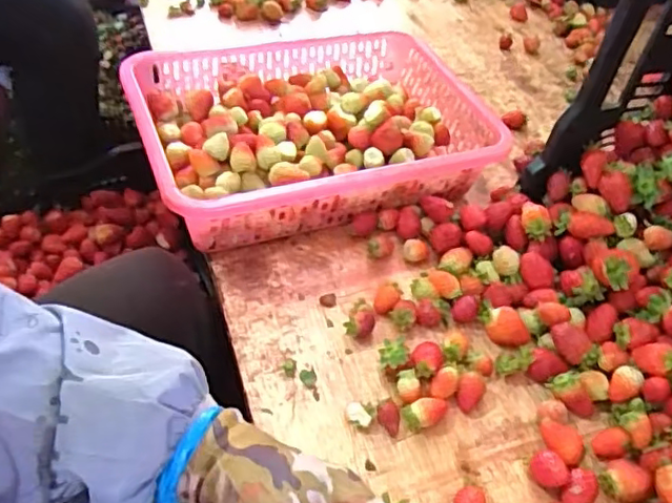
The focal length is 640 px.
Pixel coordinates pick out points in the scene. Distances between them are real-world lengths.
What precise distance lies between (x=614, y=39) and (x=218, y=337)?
1.401 ft

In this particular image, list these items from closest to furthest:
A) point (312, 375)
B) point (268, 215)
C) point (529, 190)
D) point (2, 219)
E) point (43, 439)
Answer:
point (43, 439), point (312, 375), point (268, 215), point (529, 190), point (2, 219)

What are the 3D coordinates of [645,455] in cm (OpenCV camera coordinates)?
(23.3, 15.2, 49.8)

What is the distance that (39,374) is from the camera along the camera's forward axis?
0.34 m

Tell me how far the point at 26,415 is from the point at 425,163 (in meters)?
0.40

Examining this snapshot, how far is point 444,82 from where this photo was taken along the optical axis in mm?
738

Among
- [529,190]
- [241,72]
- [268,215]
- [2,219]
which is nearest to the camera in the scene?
[268,215]

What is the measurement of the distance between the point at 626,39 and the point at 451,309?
0.28 meters

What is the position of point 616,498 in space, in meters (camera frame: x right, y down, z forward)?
(0.207, 0.181, 0.490)

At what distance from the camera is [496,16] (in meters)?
1.00

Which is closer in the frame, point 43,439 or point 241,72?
point 43,439

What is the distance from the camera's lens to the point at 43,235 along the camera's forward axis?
2.893 feet

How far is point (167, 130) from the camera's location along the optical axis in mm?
659

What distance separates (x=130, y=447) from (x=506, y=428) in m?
0.31

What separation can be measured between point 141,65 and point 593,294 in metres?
0.50

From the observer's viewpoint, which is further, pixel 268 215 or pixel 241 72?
pixel 241 72

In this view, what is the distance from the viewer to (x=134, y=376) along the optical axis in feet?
1.17

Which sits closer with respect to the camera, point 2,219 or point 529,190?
point 529,190

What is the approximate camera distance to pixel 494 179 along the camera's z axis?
73.3 cm

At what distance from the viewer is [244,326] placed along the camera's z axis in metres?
0.56

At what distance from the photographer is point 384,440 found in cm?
50.4

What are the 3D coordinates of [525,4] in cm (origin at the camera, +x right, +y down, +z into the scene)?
(32.3, -42.2, 106.5)

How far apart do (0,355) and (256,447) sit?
142mm
